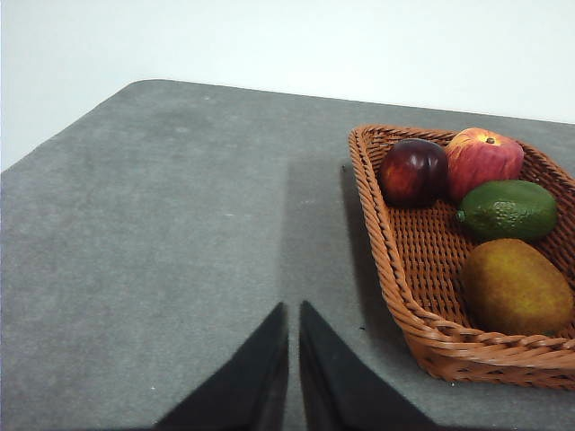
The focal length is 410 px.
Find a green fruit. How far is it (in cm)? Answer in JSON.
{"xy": [508, 208], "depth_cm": 32.2}
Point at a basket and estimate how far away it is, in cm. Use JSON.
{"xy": [422, 247], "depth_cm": 33.7}
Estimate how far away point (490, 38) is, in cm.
64.7
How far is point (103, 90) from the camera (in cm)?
69.6
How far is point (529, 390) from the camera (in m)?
0.242
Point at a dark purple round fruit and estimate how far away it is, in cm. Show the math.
Location: (411, 175)
Endpoints: (413, 138), (413, 206)
Size in the image = 206 − 138 = 68 px
Actual size ≈ 6.3 cm
Depth = focal length × actual size / size in the image = 410 × 6.3 / 68 = 38.0 cm
